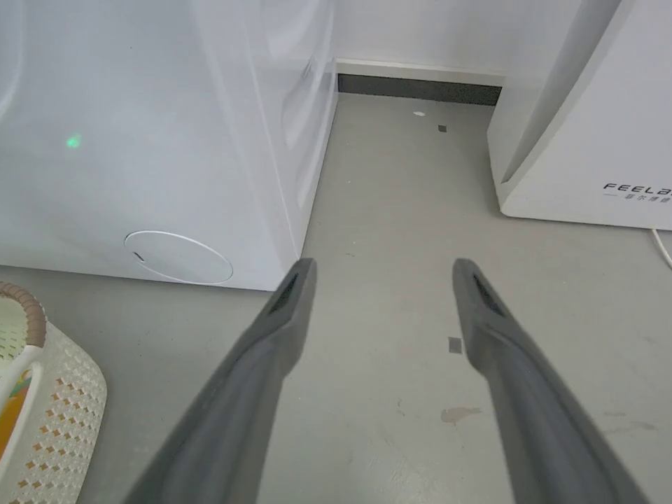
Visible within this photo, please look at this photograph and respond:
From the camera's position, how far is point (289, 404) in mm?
397

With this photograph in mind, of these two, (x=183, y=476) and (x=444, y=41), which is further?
(x=444, y=41)

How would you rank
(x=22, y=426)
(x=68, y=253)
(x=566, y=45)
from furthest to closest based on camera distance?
1. (x=68, y=253)
2. (x=566, y=45)
3. (x=22, y=426)

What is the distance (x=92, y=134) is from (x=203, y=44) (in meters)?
0.127

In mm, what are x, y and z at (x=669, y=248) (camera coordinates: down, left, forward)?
(-5, -526, 477)

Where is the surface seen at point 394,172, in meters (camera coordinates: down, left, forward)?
(-0.144, -0.105, 0.612)

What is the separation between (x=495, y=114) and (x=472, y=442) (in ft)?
1.649

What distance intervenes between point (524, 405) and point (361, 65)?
789mm

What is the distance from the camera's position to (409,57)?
0.685 m

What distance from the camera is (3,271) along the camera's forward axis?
0.519m

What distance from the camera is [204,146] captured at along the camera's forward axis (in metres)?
0.261

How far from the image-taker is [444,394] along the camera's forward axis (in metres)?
0.391

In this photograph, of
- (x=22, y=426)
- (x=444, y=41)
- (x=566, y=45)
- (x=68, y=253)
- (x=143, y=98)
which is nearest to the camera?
(x=143, y=98)

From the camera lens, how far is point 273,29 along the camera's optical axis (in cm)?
30.3

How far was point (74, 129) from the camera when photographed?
0.867ft

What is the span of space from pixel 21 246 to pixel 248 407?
510 mm

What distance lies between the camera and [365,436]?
0.373 m

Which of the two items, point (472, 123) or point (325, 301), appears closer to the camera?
point (325, 301)

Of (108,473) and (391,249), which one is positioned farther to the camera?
(391,249)

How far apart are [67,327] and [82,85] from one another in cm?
35.5

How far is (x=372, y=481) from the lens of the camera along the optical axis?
0.348 m

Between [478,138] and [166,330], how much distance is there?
62.6 centimetres

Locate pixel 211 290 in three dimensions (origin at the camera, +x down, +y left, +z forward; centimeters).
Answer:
(5.1, 16.5, 48.6)
